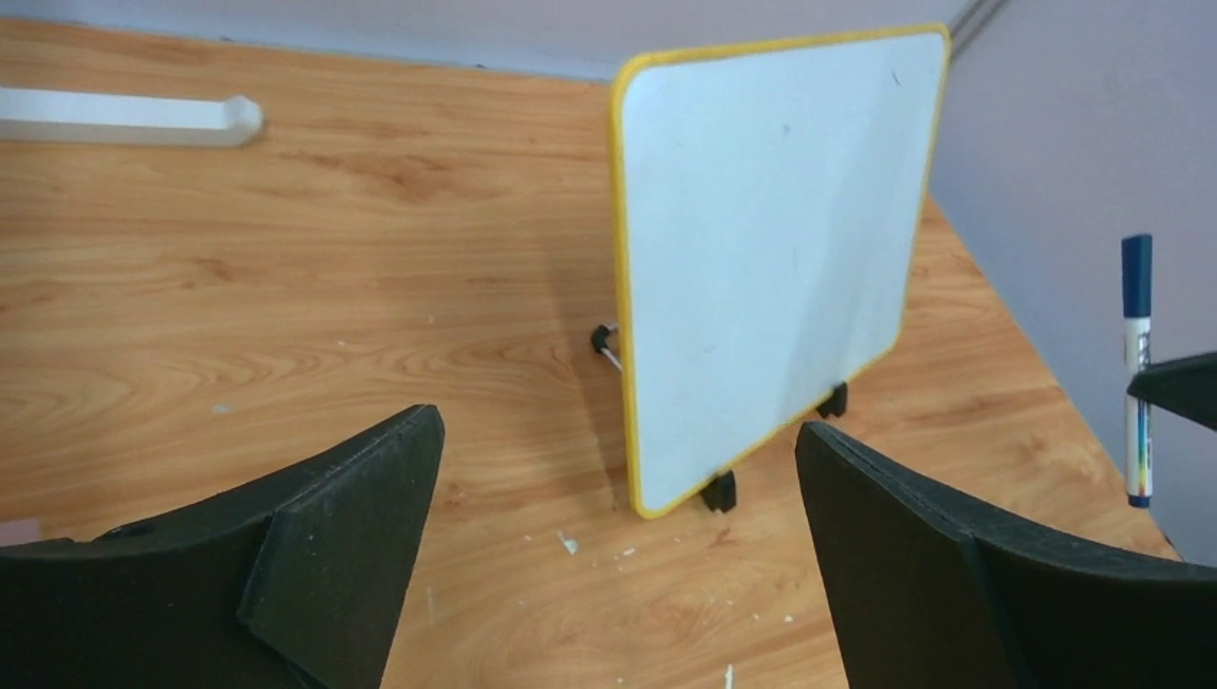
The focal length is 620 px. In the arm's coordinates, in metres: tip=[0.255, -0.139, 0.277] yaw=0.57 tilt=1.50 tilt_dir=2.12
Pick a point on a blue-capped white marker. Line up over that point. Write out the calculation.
Blue-capped white marker: at (1138, 244)
Going straight down, the gripper lands at: (460, 637)
Error right in the image ≈ 0.265 m
Error up in the image ≈ 0.150 m
Image right, in the arm's axes = (cos(yaw), sin(yaw)) = (cos(0.57), sin(0.57)) = (0.842, 0.540)
Image up, in the arm's axes = (-sin(yaw), cos(yaw)) = (-0.540, 0.842)
Move = error right × image right + error up × image up = 0.265 × (0.842, 0.540) + 0.150 × (-0.540, 0.842) = (0.142, 0.269) m
Goal = tip + move = (0.255, -0.139) + (0.142, 0.269) = (0.397, 0.130) m
Length of the move = √(0.142² + 0.269²) = 0.304 m
Already lined up (within 0.02 m)? 0.304 ≥ 0.02, so no
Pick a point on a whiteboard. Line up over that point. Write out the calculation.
Whiteboard: at (775, 132)
Going straight down, the gripper lands at: (460, 637)
Error right in the image ≈ 0.113 m
Error up in the image ≈ 0.246 m
Image right, in the arm's axes = (cos(yaw), sin(yaw)) = (cos(0.57), sin(0.57)) = (0.842, 0.540)
Image up, in the arm's axes = (-sin(yaw), cos(yaw)) = (-0.540, 0.842)
Move = error right × image right + error up × image up = 0.113 × (0.842, 0.540) + 0.246 × (-0.540, 0.842) = (-0.038, 0.268) m
Goal = tip + move = (0.255, -0.139) + (-0.038, 0.268) = (0.217, 0.129) m
Length of the move = √((-0.038)² + 0.268²) = 0.271 m
Already lined up (within 0.02 m)? 0.271 ≥ 0.02, so no
